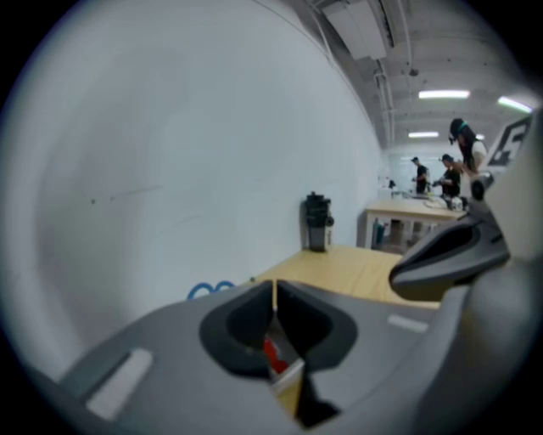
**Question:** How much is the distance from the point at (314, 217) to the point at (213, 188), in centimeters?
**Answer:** approx 30.0 cm

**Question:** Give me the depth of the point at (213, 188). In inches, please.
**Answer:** About 9.2 in.

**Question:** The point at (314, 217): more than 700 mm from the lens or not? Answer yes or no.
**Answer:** no

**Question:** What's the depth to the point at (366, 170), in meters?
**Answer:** I'd estimate 1.244 m.

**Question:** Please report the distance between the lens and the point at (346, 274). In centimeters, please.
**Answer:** I'd estimate 28.0 cm.

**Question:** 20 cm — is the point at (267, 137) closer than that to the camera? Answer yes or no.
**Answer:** no

